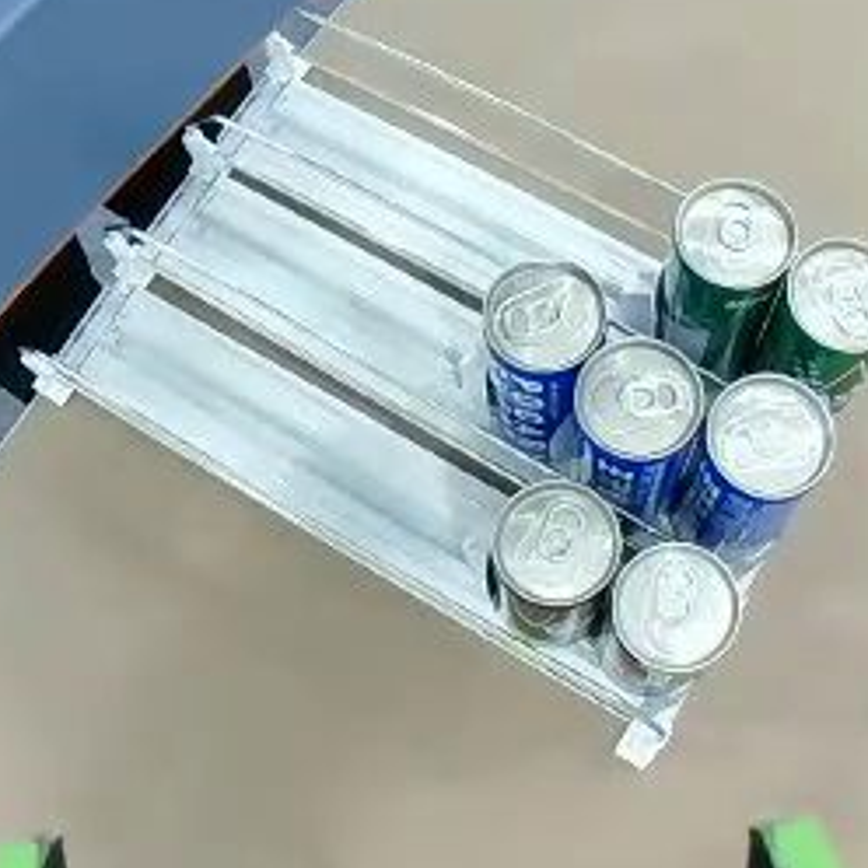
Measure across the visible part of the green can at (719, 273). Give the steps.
Real size ≈ 4.8 cm
Edges: (669, 254), (776, 295)
Size in the image = √((776 − 669)² + (295 − 254)²) = 115 px
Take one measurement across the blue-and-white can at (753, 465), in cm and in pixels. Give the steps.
Real size ≈ 4.7 cm
Edges: (703, 429), (800, 499)
Size in the image = √((800 − 703)² + (499 − 429)²) = 120 px
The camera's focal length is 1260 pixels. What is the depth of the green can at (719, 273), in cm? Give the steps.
Depth = focal length × real size / size in the image = 1260 × 4.8 / 115 = 52.6 cm
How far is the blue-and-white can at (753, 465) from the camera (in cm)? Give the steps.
Depth = focal length × real size / size in the image = 1260 × 4.7 / 120 = 49.4 cm
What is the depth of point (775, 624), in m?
0.603
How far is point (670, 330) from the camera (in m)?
0.586
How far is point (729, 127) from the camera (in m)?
0.679
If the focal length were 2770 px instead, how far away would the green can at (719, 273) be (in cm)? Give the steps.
Depth = focal length × real size / size in the image = 2770 × 4.8 / 115 = 115.6 cm
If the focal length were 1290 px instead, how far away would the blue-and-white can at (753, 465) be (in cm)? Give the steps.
Depth = focal length × real size / size in the image = 1290 × 4.7 / 120 = 50.5 cm
